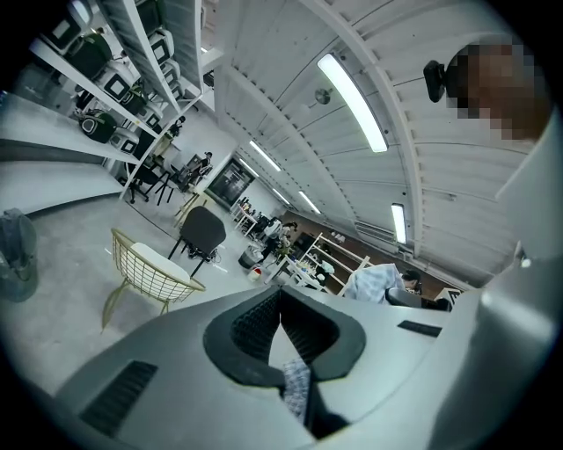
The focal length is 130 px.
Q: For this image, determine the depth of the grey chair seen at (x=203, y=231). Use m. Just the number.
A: 1.22
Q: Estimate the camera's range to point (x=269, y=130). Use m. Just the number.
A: 3.10
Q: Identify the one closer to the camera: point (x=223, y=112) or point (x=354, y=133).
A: point (x=354, y=133)
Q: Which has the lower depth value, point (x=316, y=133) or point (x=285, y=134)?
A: point (x=316, y=133)
